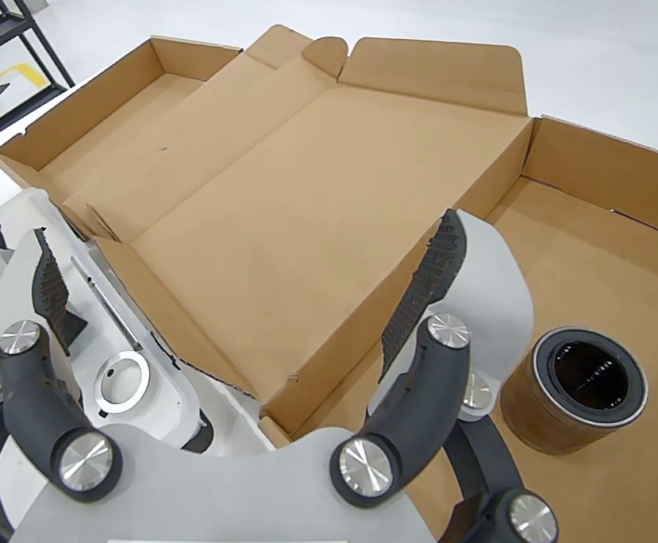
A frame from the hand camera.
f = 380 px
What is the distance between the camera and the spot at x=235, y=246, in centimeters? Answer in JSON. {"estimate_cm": 31.1}
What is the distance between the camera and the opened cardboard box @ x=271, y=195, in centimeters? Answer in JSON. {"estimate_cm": 34.0}
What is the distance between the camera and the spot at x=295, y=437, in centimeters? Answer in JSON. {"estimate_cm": 27.3}
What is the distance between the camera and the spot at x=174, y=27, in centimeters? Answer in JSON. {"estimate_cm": 228.3}
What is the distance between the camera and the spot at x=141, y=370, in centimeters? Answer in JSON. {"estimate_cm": 30.7}
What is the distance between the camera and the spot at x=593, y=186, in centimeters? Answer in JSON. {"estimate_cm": 34.3}
